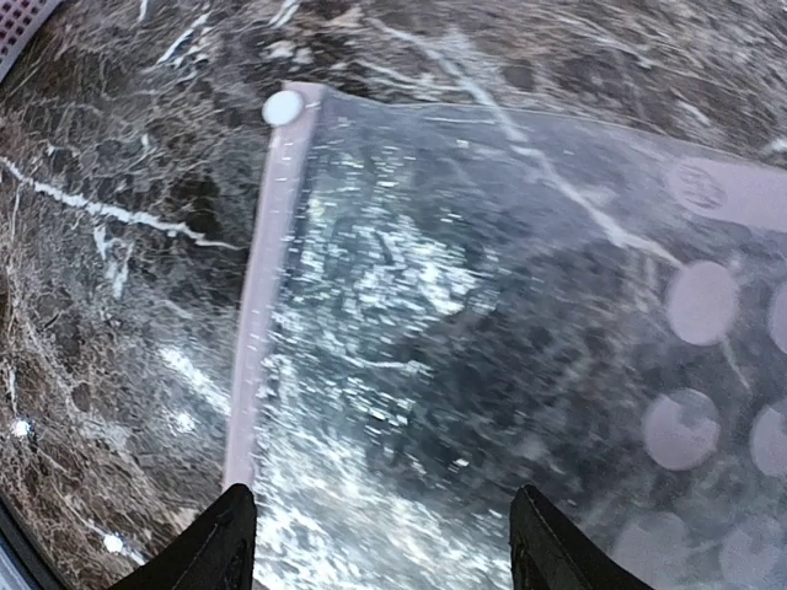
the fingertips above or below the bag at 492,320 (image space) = Below
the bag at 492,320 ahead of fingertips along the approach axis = 6.5 centimetres
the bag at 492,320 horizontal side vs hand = Right
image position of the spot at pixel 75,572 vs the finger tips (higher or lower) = Lower
